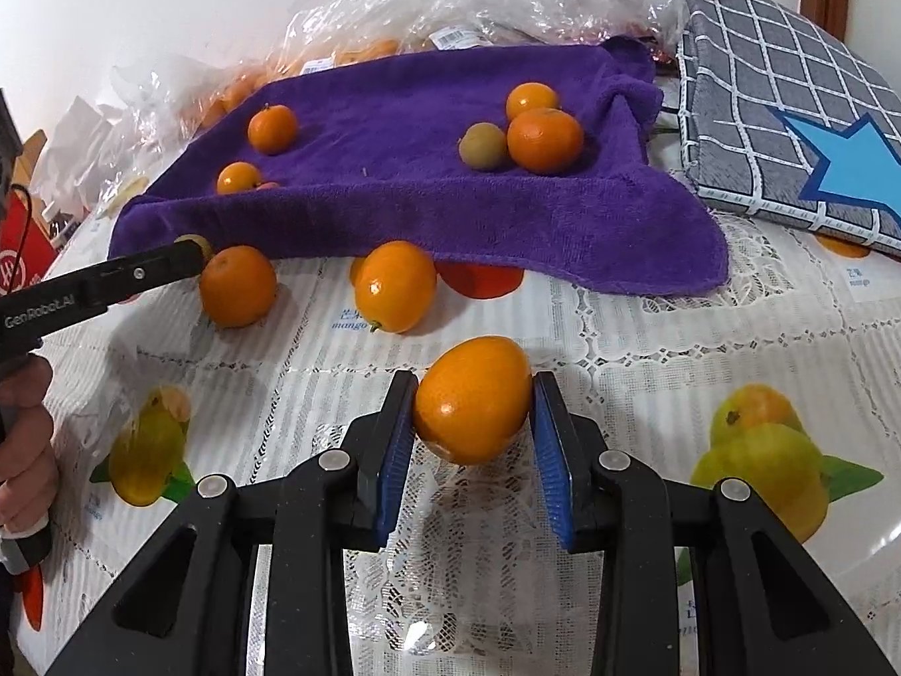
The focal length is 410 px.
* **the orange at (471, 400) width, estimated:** 2.9 cm
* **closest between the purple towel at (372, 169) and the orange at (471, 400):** the orange
